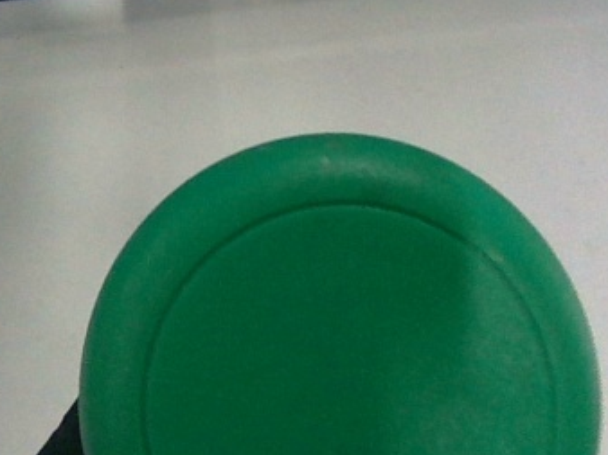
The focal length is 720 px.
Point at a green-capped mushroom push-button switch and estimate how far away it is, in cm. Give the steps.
Position in the image: (340, 351)
Endpoints: (83, 345), (594, 345)
Apparent size = 594 - 83 = 511 px
Physical size ≈ 4.6 cm
Depth = focal length * physical size / apparent size = 720 * 4.6 / 511 = 6.5 cm
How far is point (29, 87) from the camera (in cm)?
41.7
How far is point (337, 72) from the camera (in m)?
0.41
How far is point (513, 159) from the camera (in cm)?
36.4
